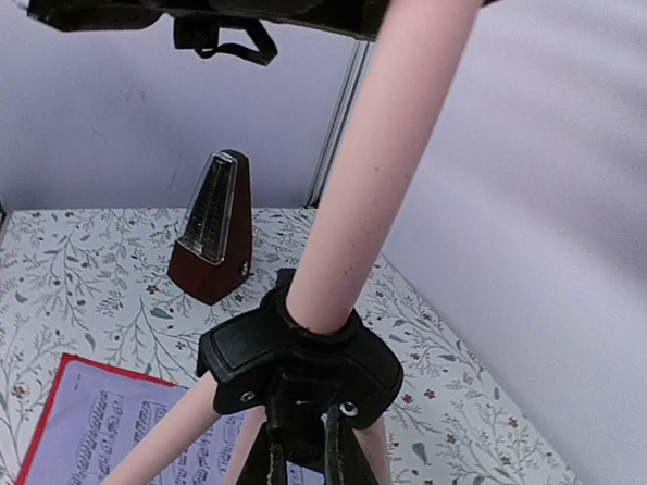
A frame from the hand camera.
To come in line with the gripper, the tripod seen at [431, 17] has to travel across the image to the left.
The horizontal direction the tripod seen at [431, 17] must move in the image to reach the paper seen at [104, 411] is left.
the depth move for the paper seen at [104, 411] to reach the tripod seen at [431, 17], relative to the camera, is closer
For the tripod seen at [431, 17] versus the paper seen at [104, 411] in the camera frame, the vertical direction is up.
